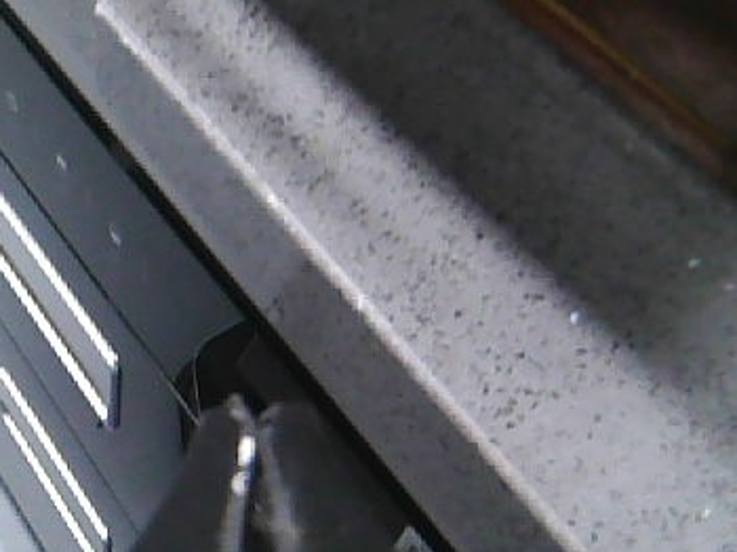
Which has the larger depth value, the surface at (613, 403) or the surface at (415, 81)?
the surface at (415, 81)
Give me the direct distance from the surface at (466, 106) to the surface at (415, 81).
0.7 in
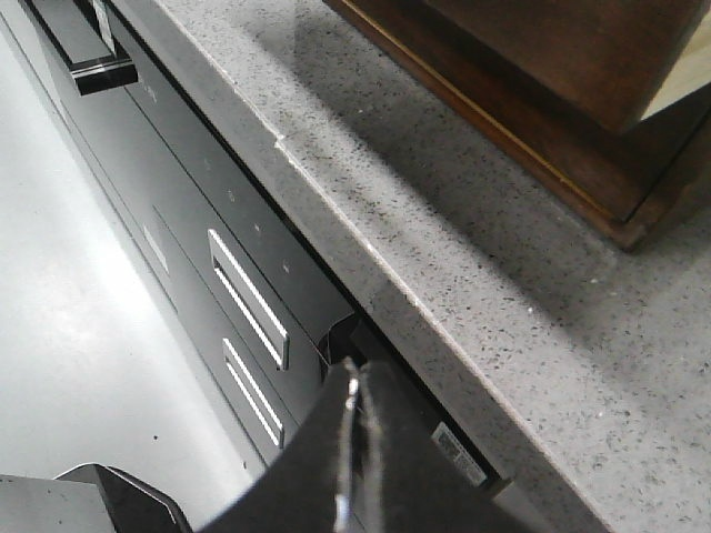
Which has the larger depth value, the surface at (591, 258) or the surface at (361, 36)?
the surface at (361, 36)
Give me the direct distance from the surface at (591, 258) to the surface at (563, 386).
3.3 in
